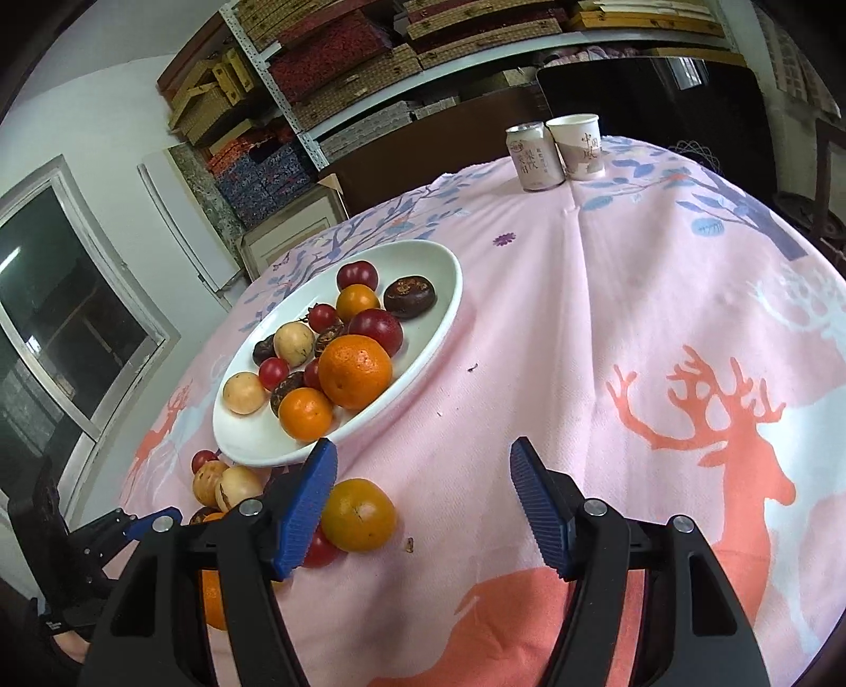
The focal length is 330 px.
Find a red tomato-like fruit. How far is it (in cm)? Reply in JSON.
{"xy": [374, 323], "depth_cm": 21.9}
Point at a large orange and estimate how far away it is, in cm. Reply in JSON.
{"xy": [353, 370], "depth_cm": 18.4}
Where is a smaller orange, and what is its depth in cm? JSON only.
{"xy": [304, 411], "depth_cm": 19.4}
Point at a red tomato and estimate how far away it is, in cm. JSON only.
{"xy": [274, 368], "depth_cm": 26.4}
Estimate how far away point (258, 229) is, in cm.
131.9
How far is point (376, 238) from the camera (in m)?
0.494
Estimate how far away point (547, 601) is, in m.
0.089
